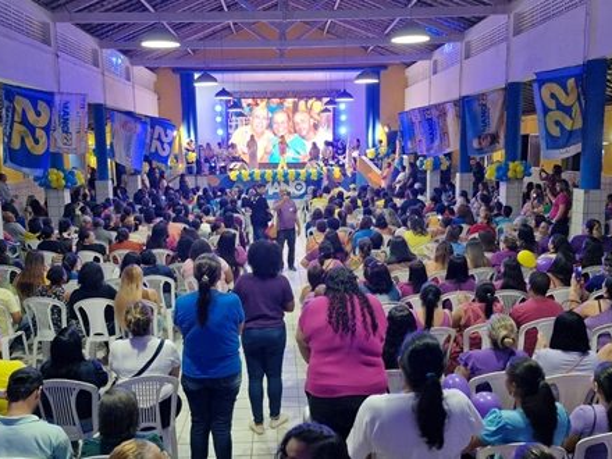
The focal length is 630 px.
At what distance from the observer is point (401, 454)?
2.46 m

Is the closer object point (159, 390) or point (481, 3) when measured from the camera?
point (159, 390)

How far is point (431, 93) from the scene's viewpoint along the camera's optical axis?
18009mm

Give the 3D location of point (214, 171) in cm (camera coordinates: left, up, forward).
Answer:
(329, 208, 2283)

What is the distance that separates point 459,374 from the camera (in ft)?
12.5

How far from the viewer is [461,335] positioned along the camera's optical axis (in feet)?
15.4

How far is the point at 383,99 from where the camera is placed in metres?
22.3

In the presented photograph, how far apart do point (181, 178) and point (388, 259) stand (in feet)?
41.2

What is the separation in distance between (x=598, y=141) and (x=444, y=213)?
93.5 inches

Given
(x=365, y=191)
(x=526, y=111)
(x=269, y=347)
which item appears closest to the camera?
(x=269, y=347)

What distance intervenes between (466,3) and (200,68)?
9918 mm

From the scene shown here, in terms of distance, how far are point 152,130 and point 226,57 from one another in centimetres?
532

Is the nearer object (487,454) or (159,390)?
(487,454)

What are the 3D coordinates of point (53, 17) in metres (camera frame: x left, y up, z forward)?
(4.52, 3.80, 11.23)

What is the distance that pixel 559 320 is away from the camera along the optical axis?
12.0 ft

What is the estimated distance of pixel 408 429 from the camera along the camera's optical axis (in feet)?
8.01

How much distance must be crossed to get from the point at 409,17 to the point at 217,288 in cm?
866

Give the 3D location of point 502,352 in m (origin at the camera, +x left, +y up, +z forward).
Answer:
(-1.14, -0.71, 3.72)

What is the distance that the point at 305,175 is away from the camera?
21.2m

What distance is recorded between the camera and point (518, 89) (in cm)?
1182

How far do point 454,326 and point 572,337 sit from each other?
117 centimetres

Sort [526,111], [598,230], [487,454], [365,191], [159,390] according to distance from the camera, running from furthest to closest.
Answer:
1. [526,111]
2. [365,191]
3. [598,230]
4. [159,390]
5. [487,454]

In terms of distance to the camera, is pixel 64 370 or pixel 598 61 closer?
pixel 64 370
